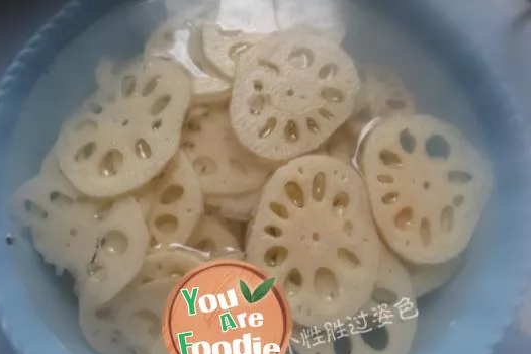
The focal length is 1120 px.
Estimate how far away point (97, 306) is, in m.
0.47
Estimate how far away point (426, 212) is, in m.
0.47
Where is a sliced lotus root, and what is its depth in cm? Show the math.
Location: (316, 239)
Endpoints: (301, 158), (332, 318)
Apparent size = √((332 - 301)² + (318 - 158)²) = 163 px
Actual size ≈ 6.7 cm
Distance = focal length × actual size / apparent size = 1120 × 6.7 / 163 = 46.0 cm
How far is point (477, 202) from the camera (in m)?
0.48
